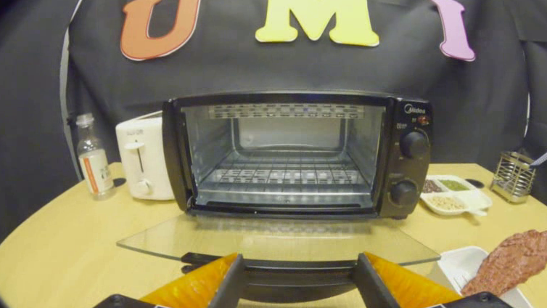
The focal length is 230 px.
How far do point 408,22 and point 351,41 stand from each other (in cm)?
22.7

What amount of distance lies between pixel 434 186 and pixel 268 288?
0.403 metres

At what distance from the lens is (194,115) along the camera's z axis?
30.9cm

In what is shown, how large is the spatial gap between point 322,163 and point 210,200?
22.3 cm

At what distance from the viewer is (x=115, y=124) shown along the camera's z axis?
2.058 ft

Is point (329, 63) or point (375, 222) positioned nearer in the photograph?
point (375, 222)

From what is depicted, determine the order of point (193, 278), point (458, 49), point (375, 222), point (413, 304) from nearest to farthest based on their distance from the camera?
point (413, 304) < point (193, 278) < point (375, 222) < point (458, 49)

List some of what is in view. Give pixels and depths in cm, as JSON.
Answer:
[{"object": "oven", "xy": [295, 152], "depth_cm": 50.3}]

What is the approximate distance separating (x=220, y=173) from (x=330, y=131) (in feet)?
0.856

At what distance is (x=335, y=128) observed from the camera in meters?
0.497

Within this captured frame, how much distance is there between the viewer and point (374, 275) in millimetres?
99

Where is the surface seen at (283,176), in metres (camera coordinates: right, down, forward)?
(0.016, 0.044, 0.389)

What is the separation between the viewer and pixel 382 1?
20.43 inches

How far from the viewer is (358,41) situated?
0.562m

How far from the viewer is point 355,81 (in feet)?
1.941

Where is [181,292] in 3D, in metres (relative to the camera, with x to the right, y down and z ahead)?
(-0.048, 0.075, 0.088)

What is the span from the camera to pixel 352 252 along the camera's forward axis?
0.246 meters

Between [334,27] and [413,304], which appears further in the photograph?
[334,27]
